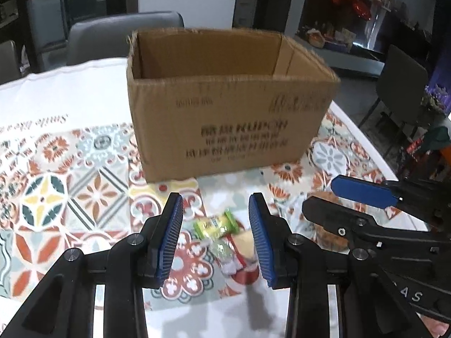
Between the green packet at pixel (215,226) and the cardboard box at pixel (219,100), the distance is 13 centimetres.
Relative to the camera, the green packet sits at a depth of 23 centimetres.
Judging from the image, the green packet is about 5 centimetres long.
